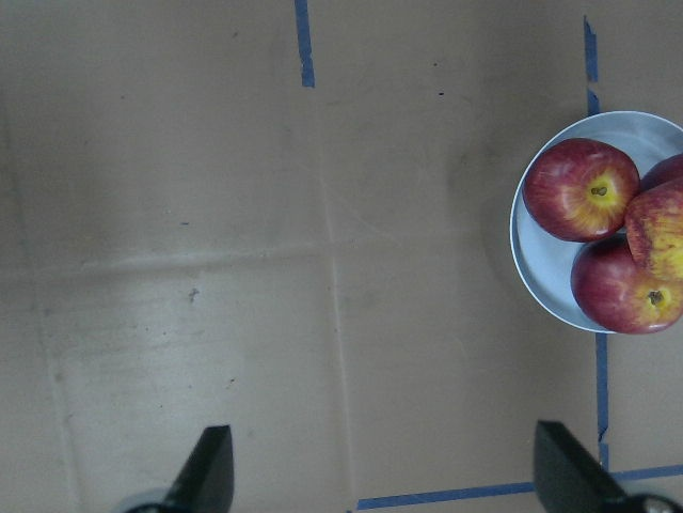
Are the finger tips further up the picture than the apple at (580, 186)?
no
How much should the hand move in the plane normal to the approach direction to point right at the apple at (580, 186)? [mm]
153 right / 90 up
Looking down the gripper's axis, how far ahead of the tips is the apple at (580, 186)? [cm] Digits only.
19.5
